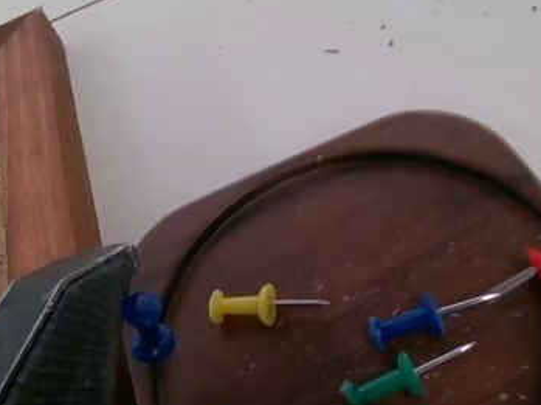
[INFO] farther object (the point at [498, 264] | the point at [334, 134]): The point at [334, 134].
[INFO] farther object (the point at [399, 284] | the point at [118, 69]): The point at [118, 69].
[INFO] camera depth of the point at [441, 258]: 13 cm.
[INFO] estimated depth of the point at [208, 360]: 13 cm.
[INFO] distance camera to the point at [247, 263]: 14 cm.
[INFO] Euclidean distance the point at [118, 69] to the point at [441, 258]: 13 cm.
